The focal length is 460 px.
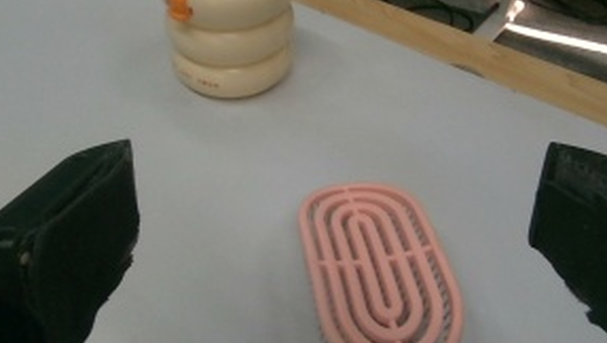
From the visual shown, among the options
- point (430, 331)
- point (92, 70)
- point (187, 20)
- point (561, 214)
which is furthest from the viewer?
point (92, 70)

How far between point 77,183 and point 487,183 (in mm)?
306

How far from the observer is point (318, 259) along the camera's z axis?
0.805ft

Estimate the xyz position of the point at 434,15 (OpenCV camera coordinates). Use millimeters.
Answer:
(478, -568, 1657)

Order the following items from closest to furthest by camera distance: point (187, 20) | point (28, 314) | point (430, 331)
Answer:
point (28, 314) < point (430, 331) < point (187, 20)

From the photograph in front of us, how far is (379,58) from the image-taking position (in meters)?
0.423

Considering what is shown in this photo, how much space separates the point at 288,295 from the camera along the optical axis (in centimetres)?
26.6

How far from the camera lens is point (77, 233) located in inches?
2.73

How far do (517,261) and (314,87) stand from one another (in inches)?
7.93

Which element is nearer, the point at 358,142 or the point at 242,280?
the point at 242,280

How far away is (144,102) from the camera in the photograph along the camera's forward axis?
36.6cm

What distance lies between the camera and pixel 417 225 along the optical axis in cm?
26.2

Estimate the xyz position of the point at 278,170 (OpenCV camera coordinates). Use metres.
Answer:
(-0.018, -0.001, 0.327)

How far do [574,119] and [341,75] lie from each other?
0.194 m

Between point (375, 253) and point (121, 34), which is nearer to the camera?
point (375, 253)

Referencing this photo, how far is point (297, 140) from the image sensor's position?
34.6 cm

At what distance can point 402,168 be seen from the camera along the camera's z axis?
33.4 centimetres

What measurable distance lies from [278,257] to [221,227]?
0.042 metres

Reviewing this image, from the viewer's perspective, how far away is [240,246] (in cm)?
28.5

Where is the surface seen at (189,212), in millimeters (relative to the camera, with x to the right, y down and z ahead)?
(-74, 27, 299)

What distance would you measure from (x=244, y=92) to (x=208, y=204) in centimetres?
10.4

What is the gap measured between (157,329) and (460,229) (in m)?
0.192

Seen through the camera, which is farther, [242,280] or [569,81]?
[569,81]
